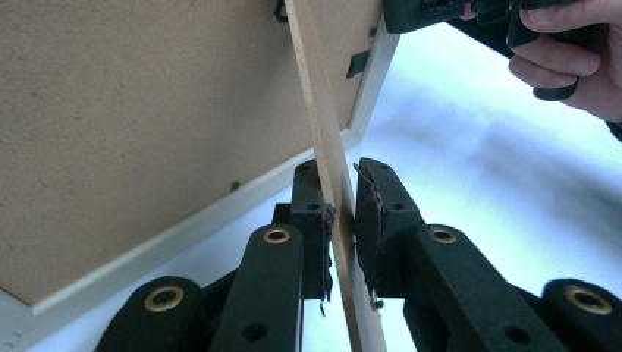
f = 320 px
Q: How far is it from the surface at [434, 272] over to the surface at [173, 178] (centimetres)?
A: 13.0
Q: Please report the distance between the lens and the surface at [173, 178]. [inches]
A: 6.0
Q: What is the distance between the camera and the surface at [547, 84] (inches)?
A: 8.2
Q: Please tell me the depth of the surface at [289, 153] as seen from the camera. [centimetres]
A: 21.8
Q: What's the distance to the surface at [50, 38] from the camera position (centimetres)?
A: 8.6
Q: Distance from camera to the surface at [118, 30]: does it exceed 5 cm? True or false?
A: True
